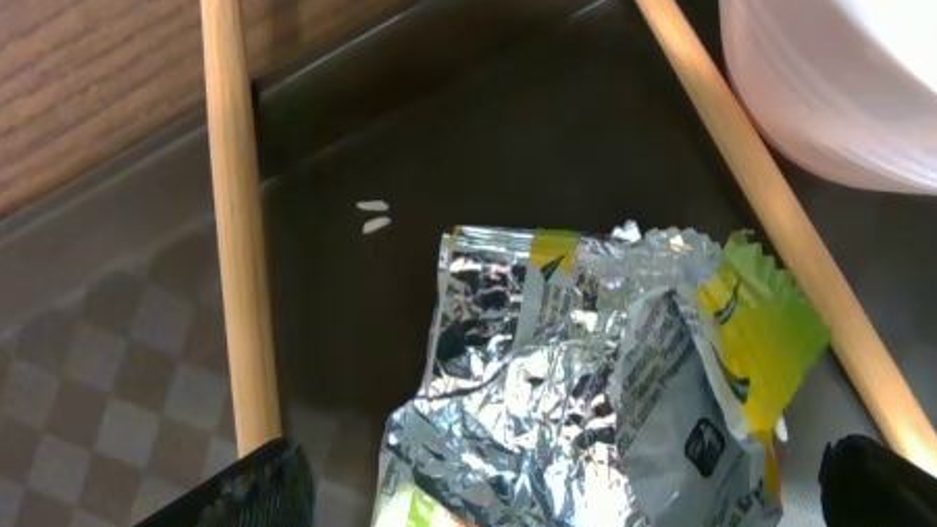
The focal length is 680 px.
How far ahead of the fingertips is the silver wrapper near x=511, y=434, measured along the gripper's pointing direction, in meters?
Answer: ~0.012 m
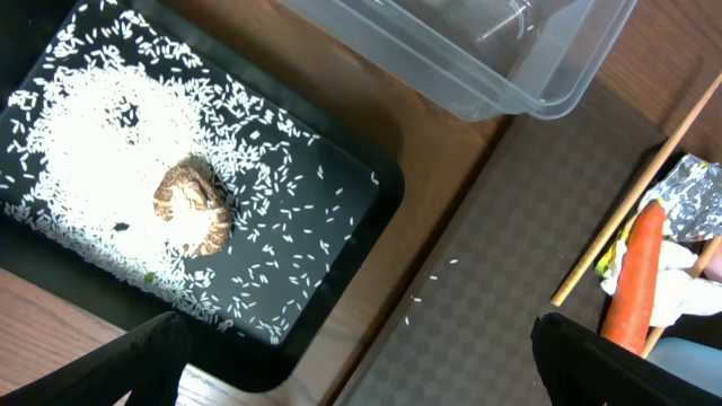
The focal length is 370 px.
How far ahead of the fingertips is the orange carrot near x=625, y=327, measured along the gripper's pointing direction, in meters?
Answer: ~0.155 m
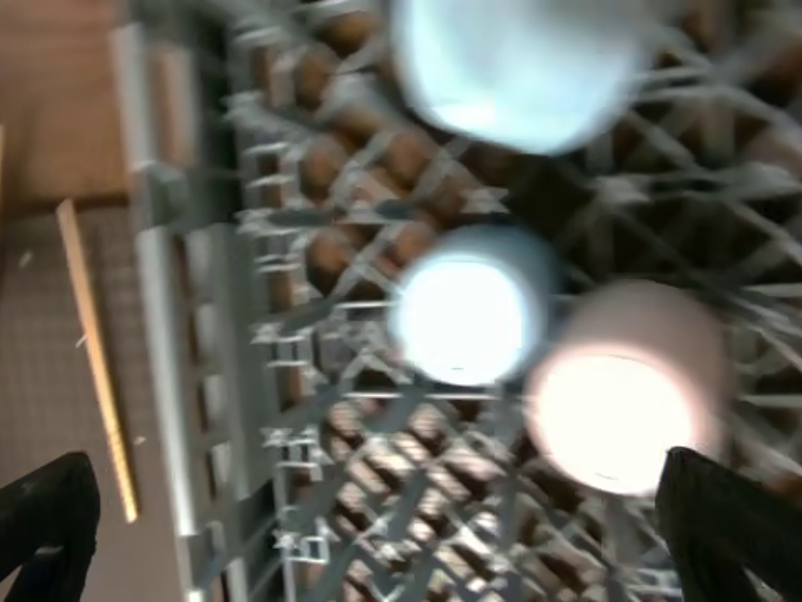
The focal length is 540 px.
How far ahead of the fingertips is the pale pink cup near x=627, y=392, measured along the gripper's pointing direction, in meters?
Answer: ~0.080 m
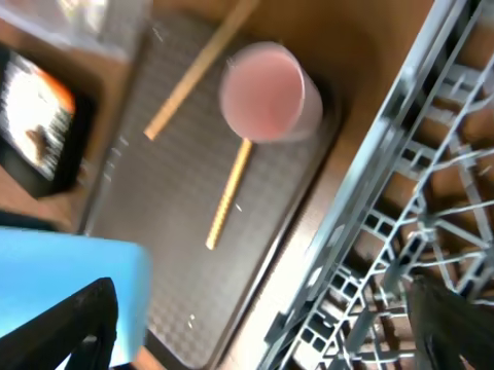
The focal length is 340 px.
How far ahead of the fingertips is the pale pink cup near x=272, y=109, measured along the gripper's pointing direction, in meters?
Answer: ~0.251 m
